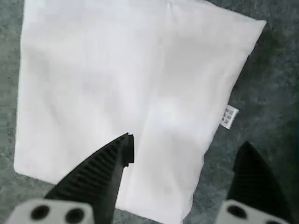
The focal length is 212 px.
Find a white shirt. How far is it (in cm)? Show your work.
Pixel: (126, 79)
Edge pixels: (21, 57), (219, 124)
Size in pixels = √((219 − 21)² + (124 − 57)²) = 209 px
Actual size ≈ 16.7 cm
Depth = focal length × actual size / size in pixels = 212 × 16.7 / 209 = 16.9 cm
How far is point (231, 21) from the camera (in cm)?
14.6
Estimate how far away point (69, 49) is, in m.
0.166
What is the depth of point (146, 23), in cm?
15.4
